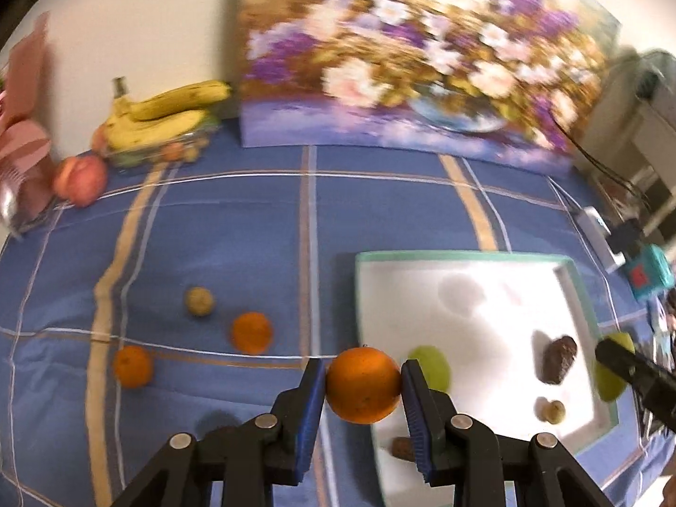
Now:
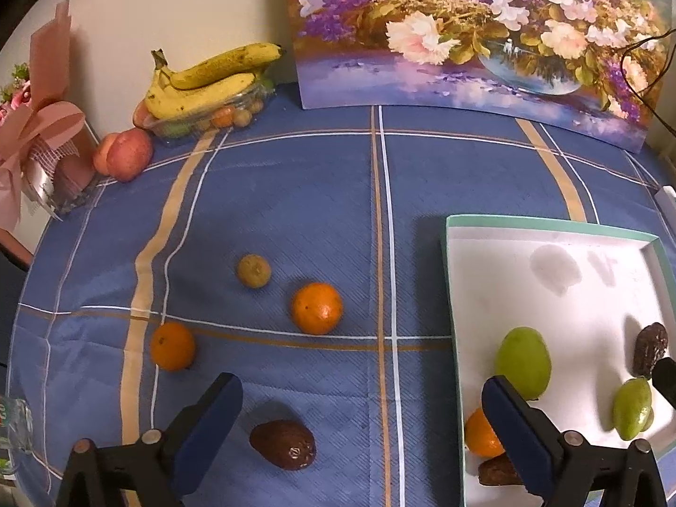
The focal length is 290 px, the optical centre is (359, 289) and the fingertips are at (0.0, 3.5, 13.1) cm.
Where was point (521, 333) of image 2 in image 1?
[424, 351]
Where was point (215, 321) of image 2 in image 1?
[169, 345]
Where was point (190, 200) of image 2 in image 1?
[142, 233]
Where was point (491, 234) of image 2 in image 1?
[401, 267]
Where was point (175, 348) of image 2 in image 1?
[136, 368]
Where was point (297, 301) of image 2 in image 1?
[236, 327]
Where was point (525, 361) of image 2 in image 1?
[425, 375]
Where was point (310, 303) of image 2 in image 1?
[247, 330]
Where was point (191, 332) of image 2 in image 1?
[149, 354]
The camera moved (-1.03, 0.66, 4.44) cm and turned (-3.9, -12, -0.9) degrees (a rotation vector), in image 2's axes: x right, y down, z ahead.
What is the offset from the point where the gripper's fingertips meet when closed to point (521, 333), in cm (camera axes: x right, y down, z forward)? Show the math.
Same point in image 1: (424, 351)
Lens distortion: too large to triangulate
Estimated depth ≈ 16.8 cm
Right of the camera ≈ 10.7 cm
Down from the camera ≈ 2.9 cm
Offset = (right, down, depth) - fingertips = (10.7, 2.9, 16.8) - (0.0, 3.5, 13.1) = (10.7, -0.6, 3.7) cm
Between the fingers? no
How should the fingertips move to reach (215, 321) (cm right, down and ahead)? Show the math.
Same point in image 1: (169, 345)
Lens distortion: too large to triangulate
Estimated depth ≈ 21.3 cm
Right of the camera ≈ -11.6 cm
Down from the camera ≈ 2.6 cm
Offset = (right, down, depth) - fingertips = (-11.6, 2.6, 21.3) - (0.0, 3.5, 13.1) = (-11.6, -0.9, 8.2) cm
Between the fingers? no
